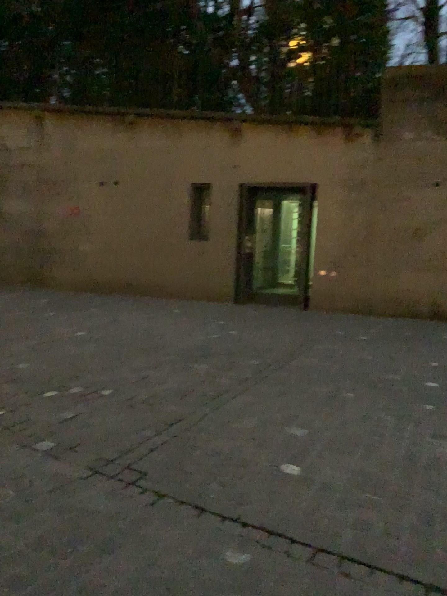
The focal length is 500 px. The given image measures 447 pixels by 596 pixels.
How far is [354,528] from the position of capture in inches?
83.4

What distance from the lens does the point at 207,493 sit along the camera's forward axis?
7.71 feet

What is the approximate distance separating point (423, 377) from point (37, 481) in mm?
3160

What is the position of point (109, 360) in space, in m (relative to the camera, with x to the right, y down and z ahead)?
(-1.02, 0.62, 4.47)

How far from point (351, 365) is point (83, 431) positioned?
247cm

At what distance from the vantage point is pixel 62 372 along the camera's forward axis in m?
4.09

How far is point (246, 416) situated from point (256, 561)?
1414mm

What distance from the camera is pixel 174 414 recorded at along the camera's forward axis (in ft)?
10.8

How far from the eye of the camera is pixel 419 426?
321 centimetres

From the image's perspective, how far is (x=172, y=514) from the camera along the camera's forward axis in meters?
2.16

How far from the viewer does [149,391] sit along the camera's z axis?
12.2 feet

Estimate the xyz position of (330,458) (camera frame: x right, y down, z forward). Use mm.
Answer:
(593, 918, 2729)

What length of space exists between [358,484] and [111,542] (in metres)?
1.23

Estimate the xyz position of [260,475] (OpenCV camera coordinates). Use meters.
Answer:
(0.20, 0.94, 2.54)

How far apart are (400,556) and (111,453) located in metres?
1.51

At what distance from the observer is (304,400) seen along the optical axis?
11.8 feet

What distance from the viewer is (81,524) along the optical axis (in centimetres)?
204
